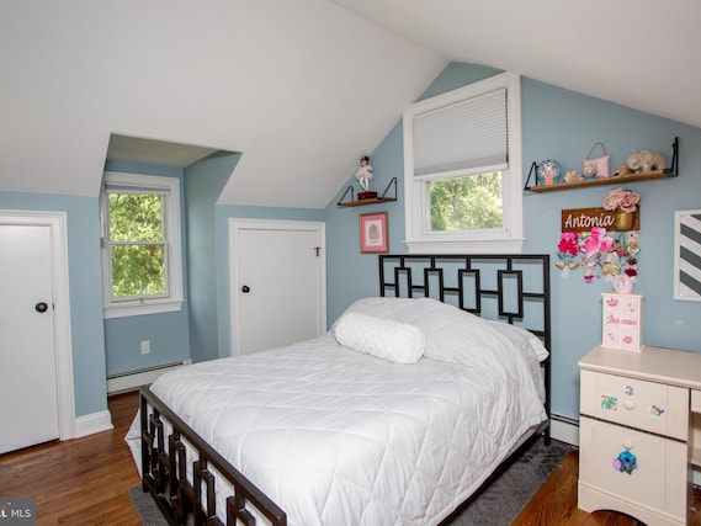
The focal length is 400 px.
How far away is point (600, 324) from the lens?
2353 millimetres

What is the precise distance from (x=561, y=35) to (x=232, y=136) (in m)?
2.15

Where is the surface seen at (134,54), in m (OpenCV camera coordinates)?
(-1.13, -1.09, 2.08)

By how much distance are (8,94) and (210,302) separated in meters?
2.10

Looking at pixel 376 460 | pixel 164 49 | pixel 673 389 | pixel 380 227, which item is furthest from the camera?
pixel 380 227

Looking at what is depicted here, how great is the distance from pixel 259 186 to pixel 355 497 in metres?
2.70

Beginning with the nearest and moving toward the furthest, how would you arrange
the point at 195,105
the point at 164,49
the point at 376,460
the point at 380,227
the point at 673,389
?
the point at 376,460
the point at 673,389
the point at 164,49
the point at 195,105
the point at 380,227

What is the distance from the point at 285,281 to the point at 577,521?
280cm

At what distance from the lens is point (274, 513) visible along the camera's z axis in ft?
3.68

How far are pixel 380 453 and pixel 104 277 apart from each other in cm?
328

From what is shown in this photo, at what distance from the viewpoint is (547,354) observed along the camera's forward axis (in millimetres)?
2479

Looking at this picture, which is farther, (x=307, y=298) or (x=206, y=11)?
(x=307, y=298)

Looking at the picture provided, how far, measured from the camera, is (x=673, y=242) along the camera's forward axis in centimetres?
208

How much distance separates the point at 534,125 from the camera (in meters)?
2.55

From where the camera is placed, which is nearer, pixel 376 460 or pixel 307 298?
pixel 376 460

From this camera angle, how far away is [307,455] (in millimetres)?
1288

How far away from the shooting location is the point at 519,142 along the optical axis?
260 cm

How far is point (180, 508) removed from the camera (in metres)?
1.71

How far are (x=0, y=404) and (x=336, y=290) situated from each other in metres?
2.65

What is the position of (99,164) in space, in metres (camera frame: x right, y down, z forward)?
(-1.68, -0.66, 2.66)

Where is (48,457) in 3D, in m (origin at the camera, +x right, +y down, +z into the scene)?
(-1.96, 1.26, 2.57)

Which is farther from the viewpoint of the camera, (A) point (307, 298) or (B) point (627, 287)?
(A) point (307, 298)

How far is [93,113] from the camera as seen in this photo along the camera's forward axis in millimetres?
2305
